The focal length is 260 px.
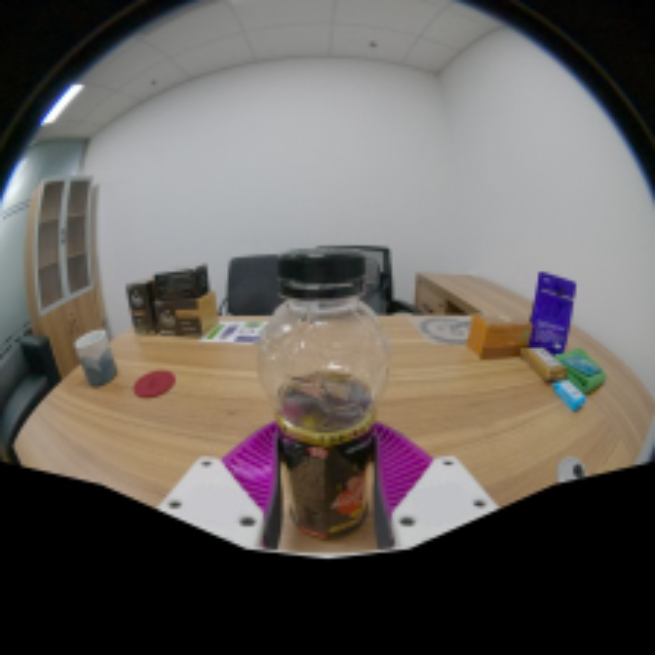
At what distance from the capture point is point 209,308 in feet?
1.995

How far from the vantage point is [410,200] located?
158.3 centimetres

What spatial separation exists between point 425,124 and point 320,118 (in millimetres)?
789

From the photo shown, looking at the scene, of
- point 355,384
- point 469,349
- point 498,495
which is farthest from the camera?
point 469,349

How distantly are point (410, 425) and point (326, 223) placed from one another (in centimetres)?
157.9

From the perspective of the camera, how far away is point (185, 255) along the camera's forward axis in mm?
1687

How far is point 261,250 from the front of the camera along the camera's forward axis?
5.588 feet

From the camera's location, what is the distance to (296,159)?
1.471 m

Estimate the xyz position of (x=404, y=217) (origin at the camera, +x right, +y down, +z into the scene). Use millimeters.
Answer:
(533, -761, 1630)

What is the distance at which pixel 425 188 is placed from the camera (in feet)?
5.078

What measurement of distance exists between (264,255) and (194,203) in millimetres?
782

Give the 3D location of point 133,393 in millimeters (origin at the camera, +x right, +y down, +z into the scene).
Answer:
(-353, 121, 344)

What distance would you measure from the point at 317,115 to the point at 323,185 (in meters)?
0.584

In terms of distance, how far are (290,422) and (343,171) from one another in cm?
178.6

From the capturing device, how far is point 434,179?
152.0cm

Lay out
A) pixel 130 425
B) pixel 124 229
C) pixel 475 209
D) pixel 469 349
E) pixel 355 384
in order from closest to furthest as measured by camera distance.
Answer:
pixel 355 384 → pixel 130 425 → pixel 469 349 → pixel 475 209 → pixel 124 229

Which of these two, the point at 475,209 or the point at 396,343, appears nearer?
the point at 396,343

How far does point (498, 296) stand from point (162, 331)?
1306mm

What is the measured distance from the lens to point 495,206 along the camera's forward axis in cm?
114.8

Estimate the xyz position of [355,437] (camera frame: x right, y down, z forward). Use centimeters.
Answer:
(1.2, 5.1, 10.9)

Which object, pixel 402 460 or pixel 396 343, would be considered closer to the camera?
pixel 402 460

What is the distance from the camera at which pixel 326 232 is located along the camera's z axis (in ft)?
5.475

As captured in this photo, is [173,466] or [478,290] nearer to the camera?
[173,466]
